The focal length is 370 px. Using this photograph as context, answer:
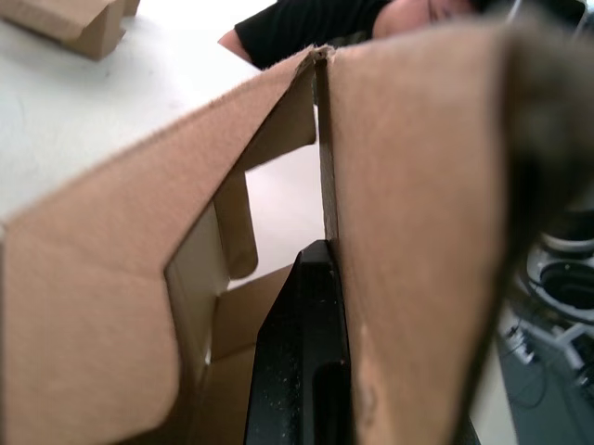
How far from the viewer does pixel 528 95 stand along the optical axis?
7.1cm

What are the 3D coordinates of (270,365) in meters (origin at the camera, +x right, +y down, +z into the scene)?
(-0.005, 0.024, 0.060)

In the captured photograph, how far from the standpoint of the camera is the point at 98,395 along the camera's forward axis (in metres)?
0.055

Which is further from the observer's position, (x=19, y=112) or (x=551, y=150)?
(x=19, y=112)

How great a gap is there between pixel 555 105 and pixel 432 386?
2.78 inches

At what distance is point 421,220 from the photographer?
0.147ft

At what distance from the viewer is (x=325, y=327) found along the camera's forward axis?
0.063 m

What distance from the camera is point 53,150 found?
0.312 metres

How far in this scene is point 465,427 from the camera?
1.86 inches

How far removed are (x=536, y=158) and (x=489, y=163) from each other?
1.44 inches

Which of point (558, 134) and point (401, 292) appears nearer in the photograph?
point (401, 292)

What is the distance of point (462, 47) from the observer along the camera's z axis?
6.3cm

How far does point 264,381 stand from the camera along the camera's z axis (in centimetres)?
5.9

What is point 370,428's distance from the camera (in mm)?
55

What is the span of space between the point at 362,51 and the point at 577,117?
5.5 cm

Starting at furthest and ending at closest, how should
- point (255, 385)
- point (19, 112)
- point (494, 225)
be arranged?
point (19, 112)
point (255, 385)
point (494, 225)

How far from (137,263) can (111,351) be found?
1.4cm

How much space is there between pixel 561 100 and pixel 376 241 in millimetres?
61

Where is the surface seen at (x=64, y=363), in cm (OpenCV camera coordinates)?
(-3.6, 2.2, 5.6)

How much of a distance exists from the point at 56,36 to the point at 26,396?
0.443 m

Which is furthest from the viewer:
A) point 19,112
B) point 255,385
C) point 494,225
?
point 19,112

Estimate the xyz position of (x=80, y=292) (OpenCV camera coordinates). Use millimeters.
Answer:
(-35, 12, 58)
